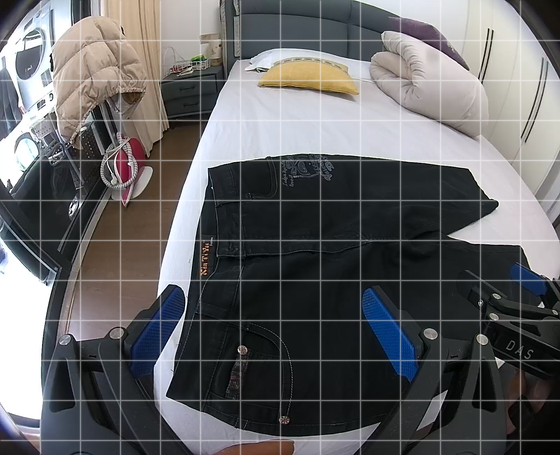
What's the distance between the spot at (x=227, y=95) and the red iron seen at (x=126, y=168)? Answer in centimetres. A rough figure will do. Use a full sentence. In the real scene, the spot at (x=227, y=95) and the red iron seen at (x=126, y=168) are separated by 64 centimeters, point to point.
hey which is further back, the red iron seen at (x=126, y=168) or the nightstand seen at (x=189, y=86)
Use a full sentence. Comparing the red iron seen at (x=126, y=168) with the nightstand seen at (x=189, y=86), the object at greater depth is the nightstand.
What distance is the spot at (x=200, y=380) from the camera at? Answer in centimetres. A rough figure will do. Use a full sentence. Seen from the camera, the spot at (x=200, y=380) lies at a depth of 18 centimeters.
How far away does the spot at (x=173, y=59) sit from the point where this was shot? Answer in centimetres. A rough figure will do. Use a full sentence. The distance from the camera to the spot at (x=173, y=59) is 136 centimeters.
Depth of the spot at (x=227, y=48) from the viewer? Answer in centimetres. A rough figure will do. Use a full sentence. The estimated depth of the spot at (x=227, y=48) from the camera is 132 centimeters.
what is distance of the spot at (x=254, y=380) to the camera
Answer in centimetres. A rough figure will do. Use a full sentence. In this image, the depth of the spot at (x=254, y=380) is roughly 19 centimeters.
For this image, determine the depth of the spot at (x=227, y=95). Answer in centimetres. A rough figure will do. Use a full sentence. Relative to the camera, the spot at (x=227, y=95) sits at a depth of 78 centimeters.
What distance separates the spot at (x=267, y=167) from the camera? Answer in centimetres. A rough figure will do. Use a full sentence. Relative to the camera, the spot at (x=267, y=167) sits at a depth of 41 centimeters.
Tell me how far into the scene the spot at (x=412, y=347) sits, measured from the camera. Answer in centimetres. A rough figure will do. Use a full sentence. The estimated depth of the spot at (x=412, y=347) from the camera is 6 centimeters.
